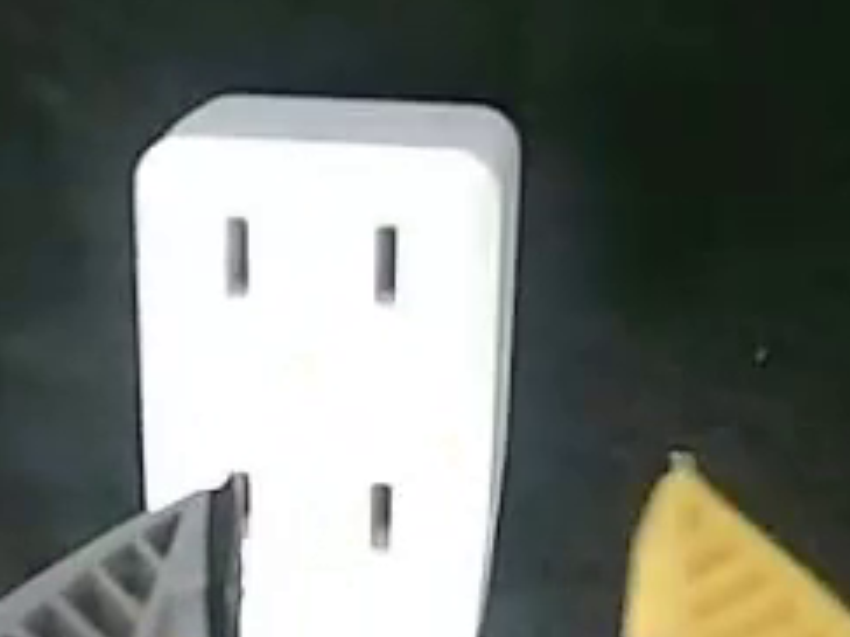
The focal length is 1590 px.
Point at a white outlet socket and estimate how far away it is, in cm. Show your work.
Pixel: (327, 243)
Endpoints: (145, 411), (505, 411)
Size in pixels = 505 − 145 = 360 px
Real size ≈ 2.9 cm
Depth = focal length × real size ÷ size in pixels = 1590 × 2.9 ÷ 360 = 12.8 cm
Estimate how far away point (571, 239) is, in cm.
14.4
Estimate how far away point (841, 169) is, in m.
0.14
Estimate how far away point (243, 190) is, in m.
0.12
